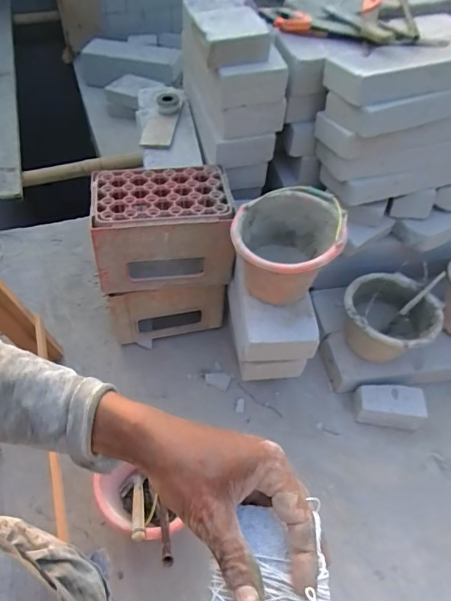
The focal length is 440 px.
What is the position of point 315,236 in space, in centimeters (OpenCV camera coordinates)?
(25.5, -18.1, 133.6)

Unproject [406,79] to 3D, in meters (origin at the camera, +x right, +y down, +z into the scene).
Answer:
(0.484, -0.600, 1.312)

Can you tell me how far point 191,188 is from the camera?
4.581 feet

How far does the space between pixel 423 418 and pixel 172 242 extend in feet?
3.388

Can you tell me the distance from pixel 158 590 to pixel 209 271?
972 millimetres

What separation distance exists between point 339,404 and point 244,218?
0.779 meters

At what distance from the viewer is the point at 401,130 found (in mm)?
1375

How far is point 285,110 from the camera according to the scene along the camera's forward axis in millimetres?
1482

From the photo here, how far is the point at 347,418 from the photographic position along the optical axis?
1549 mm

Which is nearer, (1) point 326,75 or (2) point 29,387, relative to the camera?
(2) point 29,387

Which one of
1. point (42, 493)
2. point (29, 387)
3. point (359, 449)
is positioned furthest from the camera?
point (359, 449)

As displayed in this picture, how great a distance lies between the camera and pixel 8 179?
211.1cm

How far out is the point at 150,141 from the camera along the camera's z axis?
5.694 ft

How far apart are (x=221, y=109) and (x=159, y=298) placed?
64.1cm

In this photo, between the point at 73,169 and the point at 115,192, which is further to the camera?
the point at 73,169

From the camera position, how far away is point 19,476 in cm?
135.2

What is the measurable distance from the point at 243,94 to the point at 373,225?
62.3cm

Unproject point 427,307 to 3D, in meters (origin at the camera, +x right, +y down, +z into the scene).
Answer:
(0.656, 0.031, 1.529)

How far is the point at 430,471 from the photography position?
1.454m

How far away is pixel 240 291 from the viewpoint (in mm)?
1373

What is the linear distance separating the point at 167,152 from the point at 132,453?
4.845 feet

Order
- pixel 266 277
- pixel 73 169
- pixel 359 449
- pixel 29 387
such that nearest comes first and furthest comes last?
pixel 29 387
pixel 266 277
pixel 359 449
pixel 73 169

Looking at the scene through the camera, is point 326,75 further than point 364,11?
No
